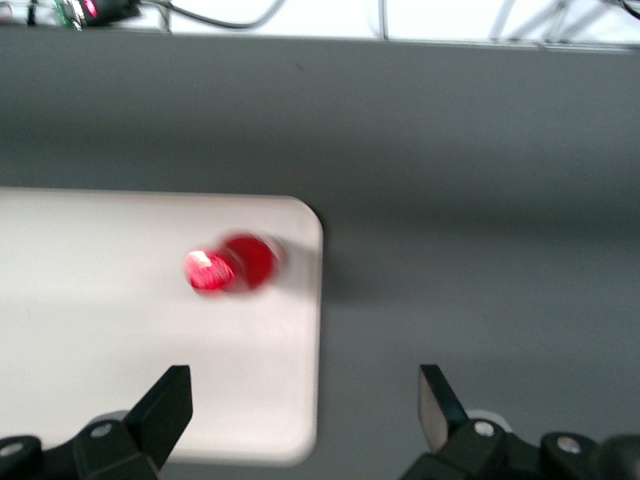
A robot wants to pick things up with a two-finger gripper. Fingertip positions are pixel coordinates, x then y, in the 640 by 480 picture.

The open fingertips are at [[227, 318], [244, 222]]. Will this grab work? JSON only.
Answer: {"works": true}

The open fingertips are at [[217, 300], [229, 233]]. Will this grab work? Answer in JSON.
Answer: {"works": true}

